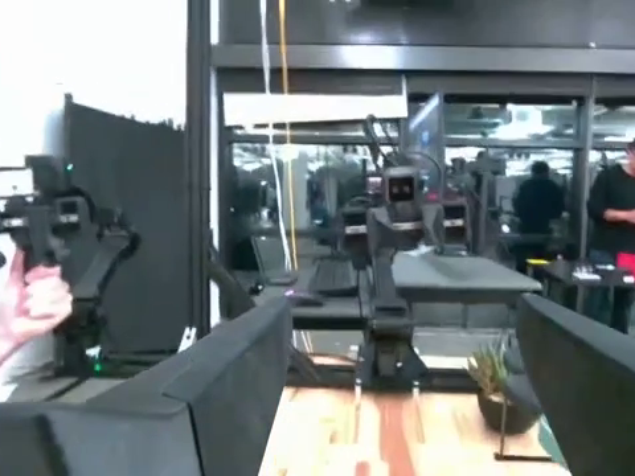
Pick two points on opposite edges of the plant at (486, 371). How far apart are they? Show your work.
Real size ≈ 7.8 cm
Edges: (484, 346), (489, 395)
Size in the image = √((489 − 484)² + (395 − 346)²) = 49 px
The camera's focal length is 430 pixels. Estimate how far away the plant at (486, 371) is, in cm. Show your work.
Depth = focal length × real size ÷ size in the image = 430 × 7.8 ÷ 49 = 68.4 cm
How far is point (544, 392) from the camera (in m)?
0.093
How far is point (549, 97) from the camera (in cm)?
346.8
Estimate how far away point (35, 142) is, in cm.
229.4
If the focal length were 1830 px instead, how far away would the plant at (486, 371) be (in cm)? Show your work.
Depth = focal length × real size ÷ size in the image = 1830 × 7.8 ÷ 49 = 291.3 cm
